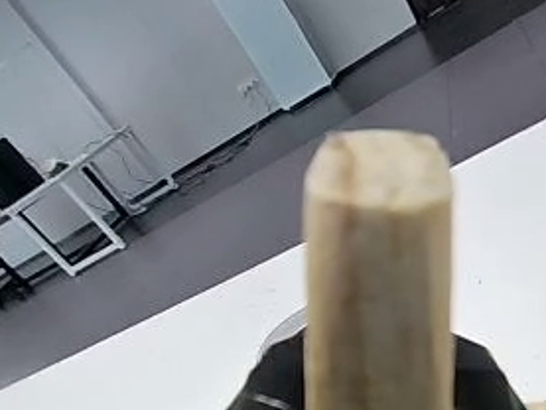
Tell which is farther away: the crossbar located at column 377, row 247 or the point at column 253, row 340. point at column 253, row 340
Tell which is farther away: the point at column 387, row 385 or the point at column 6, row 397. point at column 6, row 397
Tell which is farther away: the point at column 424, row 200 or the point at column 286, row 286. point at column 286, row 286
